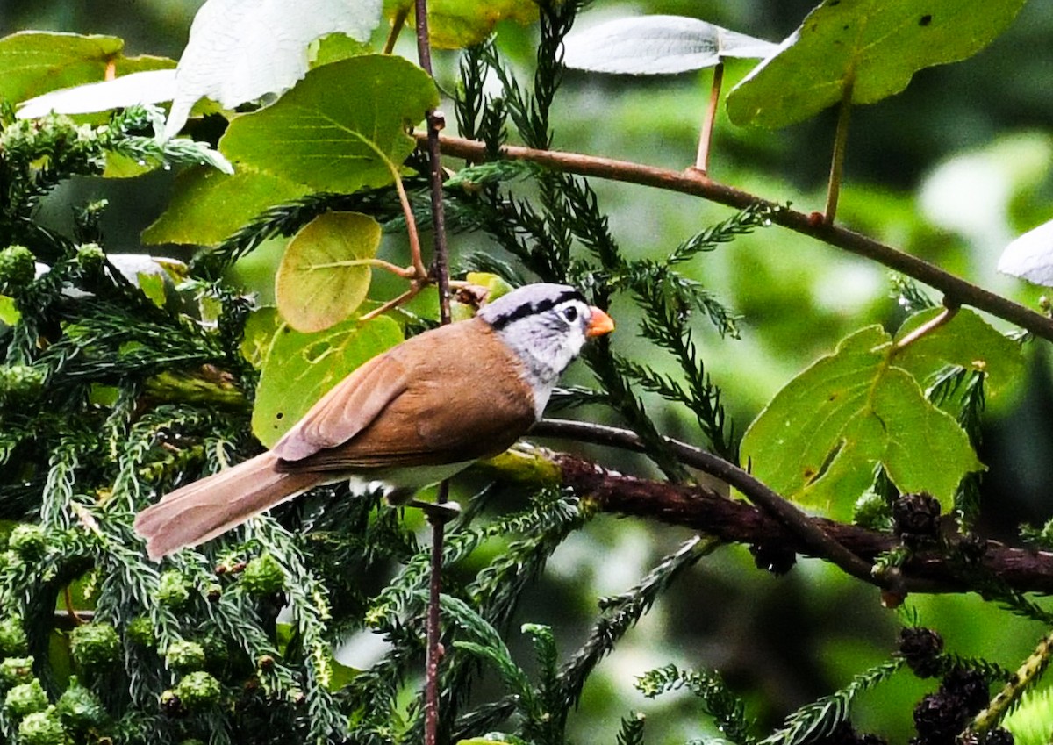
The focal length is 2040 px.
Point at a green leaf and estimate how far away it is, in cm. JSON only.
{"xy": [856, 432], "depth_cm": 71.2}
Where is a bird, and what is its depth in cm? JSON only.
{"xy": [399, 417], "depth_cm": 69.6}
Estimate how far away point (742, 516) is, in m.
0.66
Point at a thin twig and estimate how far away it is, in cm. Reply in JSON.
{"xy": [727, 476], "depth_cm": 64.6}
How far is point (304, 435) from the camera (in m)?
0.66
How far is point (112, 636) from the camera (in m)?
0.60
